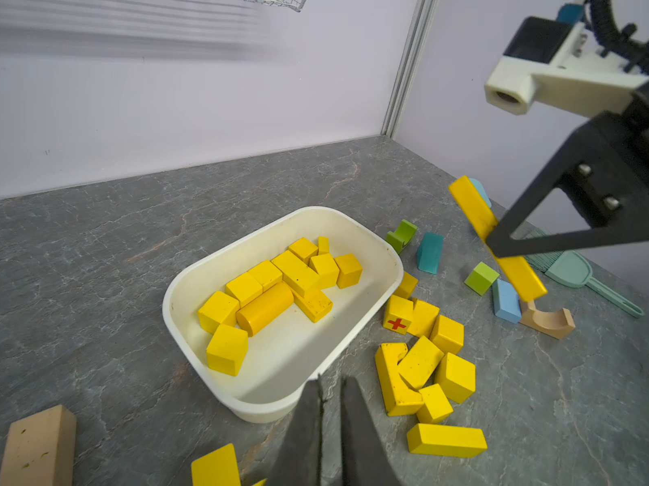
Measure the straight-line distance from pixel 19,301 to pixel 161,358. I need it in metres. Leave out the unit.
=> 0.170
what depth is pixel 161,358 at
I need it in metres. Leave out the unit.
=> 0.275
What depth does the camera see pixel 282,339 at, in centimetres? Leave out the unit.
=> 30.6
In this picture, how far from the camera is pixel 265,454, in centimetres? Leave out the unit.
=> 23.5
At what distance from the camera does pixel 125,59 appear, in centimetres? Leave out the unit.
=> 41.8
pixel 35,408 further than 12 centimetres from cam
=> Yes
